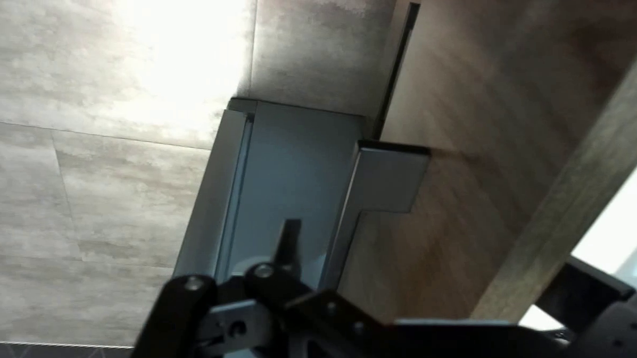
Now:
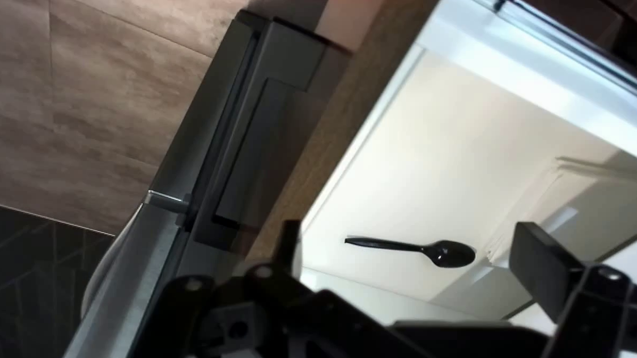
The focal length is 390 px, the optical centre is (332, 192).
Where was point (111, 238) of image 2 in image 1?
hidden
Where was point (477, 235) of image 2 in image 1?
hidden
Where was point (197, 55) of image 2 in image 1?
[200, 151]
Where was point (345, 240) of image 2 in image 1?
hidden
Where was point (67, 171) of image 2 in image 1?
[103, 295]
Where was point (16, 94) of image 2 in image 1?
[41, 234]
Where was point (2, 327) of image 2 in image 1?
out of view
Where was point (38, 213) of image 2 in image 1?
[84, 343]
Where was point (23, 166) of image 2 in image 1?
[61, 300]
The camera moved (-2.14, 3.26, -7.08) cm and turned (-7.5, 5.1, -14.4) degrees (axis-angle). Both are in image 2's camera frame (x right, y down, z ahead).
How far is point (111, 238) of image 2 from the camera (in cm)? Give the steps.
Match in image 1: hidden, so can't triangulate
Depth ≈ 149.7 cm
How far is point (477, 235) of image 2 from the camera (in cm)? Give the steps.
Match in image 1: hidden, so can't triangulate
Depth ≈ 39.4 cm
